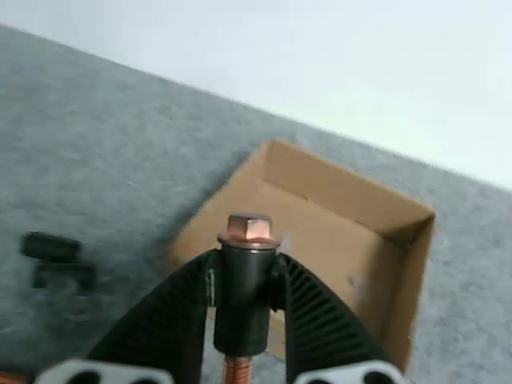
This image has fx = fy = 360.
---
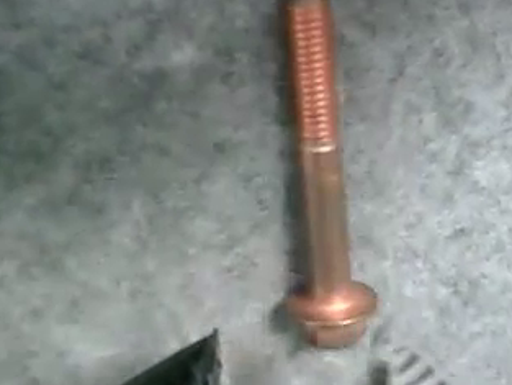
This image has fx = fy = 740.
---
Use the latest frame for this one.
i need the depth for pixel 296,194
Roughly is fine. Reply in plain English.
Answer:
Close to 16 centimetres.
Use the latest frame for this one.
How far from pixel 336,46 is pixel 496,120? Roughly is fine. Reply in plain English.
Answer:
It's about 4 centimetres.
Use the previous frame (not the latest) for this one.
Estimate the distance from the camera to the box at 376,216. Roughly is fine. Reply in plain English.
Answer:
Around 32 centimetres.
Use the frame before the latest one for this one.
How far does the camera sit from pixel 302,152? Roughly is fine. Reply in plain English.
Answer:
It's roughly 32 centimetres from the lens.
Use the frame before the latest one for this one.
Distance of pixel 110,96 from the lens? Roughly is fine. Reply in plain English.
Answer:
Somewhere near 41 centimetres.
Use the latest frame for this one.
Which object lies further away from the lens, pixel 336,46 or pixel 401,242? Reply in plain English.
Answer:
pixel 401,242
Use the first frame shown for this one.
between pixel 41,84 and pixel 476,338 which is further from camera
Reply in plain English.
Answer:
Pixel 41,84 is the more distant one.
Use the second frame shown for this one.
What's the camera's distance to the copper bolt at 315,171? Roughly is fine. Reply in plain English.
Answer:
About 15 centimetres from the camera.
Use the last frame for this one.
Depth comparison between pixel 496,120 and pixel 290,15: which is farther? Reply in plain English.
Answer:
My answer is pixel 496,120.
